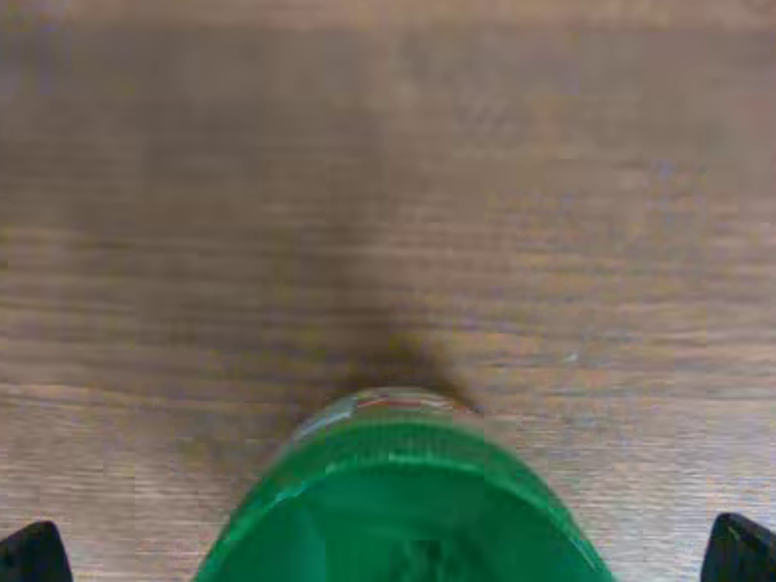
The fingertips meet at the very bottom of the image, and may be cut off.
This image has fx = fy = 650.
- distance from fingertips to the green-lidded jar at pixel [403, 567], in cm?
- 1 cm
